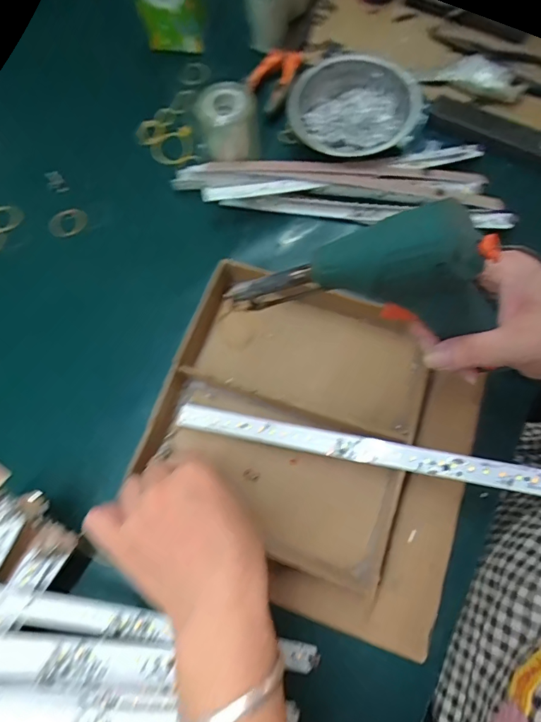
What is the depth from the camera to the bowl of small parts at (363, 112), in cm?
42.9
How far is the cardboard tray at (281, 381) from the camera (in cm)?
34.9
